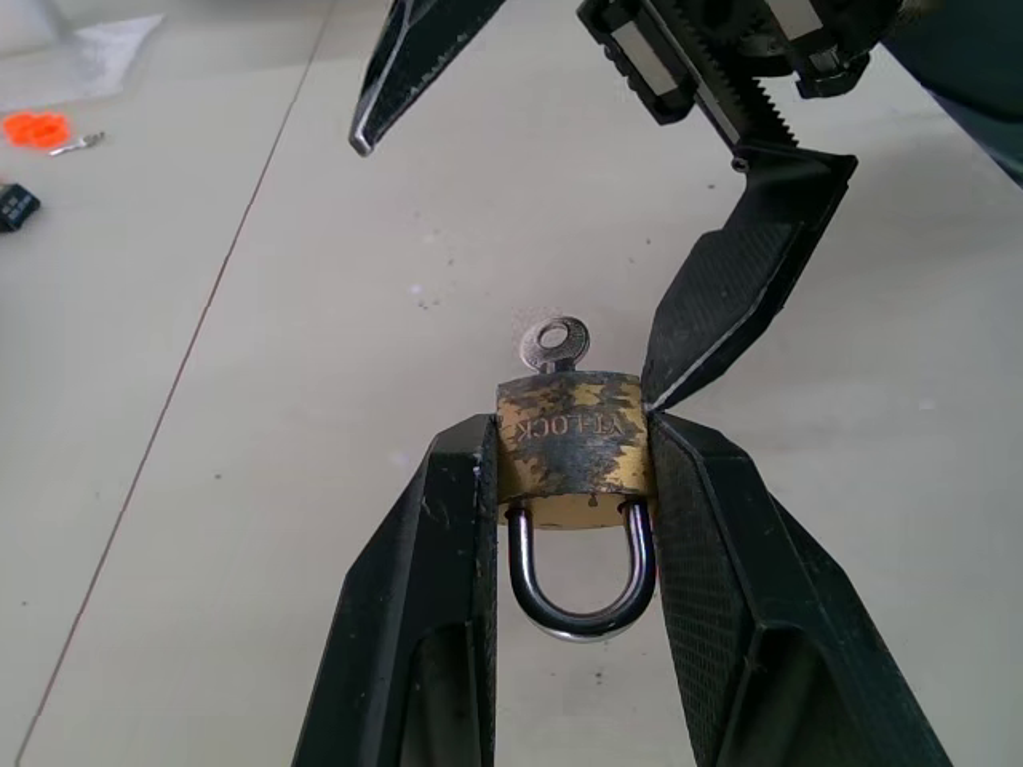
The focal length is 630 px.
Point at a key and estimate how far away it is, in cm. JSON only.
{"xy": [553, 344], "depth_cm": 11.2}
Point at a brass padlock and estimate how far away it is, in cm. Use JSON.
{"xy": [569, 451], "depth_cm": 9.2}
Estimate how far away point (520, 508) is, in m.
0.094
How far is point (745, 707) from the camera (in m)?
0.062
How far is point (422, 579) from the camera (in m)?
0.063
